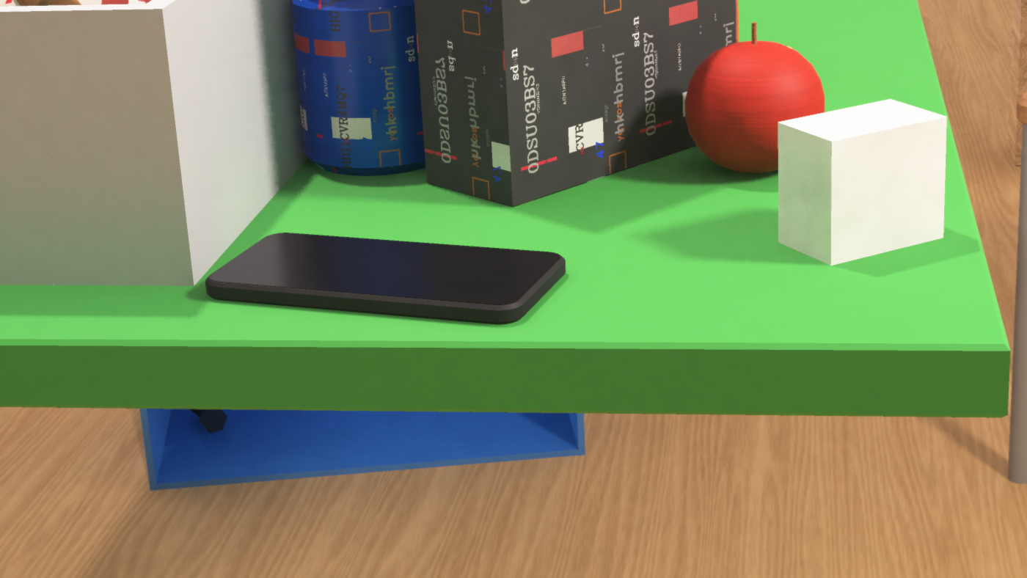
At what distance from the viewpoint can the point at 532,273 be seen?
31.18 inches

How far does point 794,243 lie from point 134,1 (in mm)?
370

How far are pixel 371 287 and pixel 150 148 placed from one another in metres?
0.112

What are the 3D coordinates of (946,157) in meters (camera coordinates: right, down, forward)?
(0.212, -0.065, 0.944)

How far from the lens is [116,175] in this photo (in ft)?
2.659

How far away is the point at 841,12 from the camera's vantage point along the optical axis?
4.140 ft

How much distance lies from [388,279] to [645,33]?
22.2 centimetres

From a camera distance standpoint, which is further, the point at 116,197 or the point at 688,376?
the point at 116,197

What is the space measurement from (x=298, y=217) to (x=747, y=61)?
0.224 metres

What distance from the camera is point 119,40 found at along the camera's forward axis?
0.789 metres

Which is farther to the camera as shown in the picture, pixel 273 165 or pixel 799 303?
pixel 273 165

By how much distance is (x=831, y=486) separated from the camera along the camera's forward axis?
2.270m

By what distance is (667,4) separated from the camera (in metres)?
0.945

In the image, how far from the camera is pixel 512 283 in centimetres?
78.2

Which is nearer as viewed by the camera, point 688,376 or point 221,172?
point 688,376

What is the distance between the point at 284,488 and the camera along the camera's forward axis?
233.9cm

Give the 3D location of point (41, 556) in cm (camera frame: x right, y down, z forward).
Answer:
(-54.1, 30.6, 220.5)
